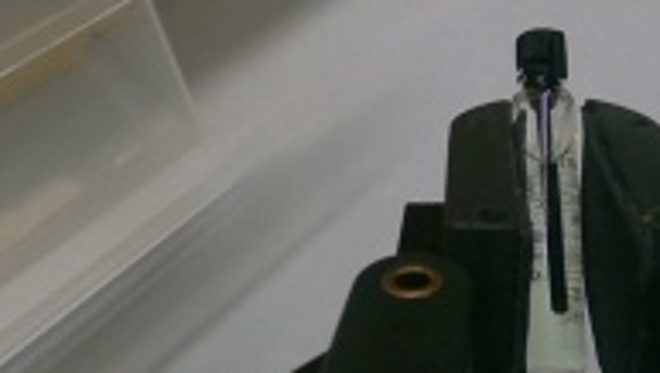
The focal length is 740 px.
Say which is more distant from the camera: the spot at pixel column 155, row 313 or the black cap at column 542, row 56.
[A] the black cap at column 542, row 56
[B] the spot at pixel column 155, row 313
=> [B] the spot at pixel column 155, row 313
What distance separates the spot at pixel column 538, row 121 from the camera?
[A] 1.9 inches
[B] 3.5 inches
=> [B] 3.5 inches
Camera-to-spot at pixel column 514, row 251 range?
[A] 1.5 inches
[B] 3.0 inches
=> [B] 3.0 inches
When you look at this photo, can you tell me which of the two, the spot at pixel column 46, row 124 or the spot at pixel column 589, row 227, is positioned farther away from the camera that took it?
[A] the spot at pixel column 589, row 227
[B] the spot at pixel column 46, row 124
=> [B] the spot at pixel column 46, row 124
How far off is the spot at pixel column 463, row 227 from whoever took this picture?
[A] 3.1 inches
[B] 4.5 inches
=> [A] 3.1 inches
